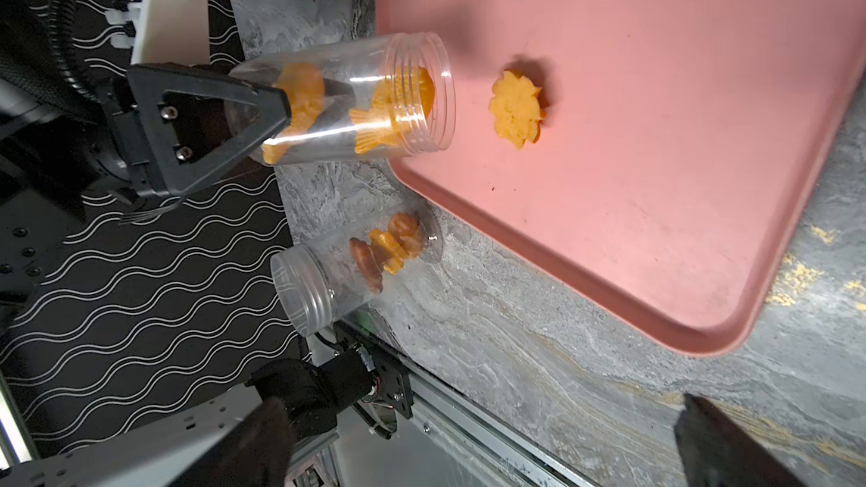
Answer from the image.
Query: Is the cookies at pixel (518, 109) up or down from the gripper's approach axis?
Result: For pointing at the cookies at pixel (518, 109), the required vertical shift in the tool frame is up.
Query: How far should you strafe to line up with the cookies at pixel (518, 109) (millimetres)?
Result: Measured sideways from the fingers, the position of the cookies at pixel (518, 109) is 16 millimetres right.
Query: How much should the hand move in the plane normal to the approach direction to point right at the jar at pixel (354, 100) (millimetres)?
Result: The alignment correction needed for the jar at pixel (354, 100) in the tool frame is 74 millimetres left and 34 millimetres up.
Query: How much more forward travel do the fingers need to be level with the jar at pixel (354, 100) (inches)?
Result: For the fingertips to be even with the jar at pixel (354, 100), the arm must advance 6.0 inches.
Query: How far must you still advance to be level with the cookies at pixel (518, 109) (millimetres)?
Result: Along the tool axis, the cookies at pixel (518, 109) sits beyond the tool tip by 173 millimetres.
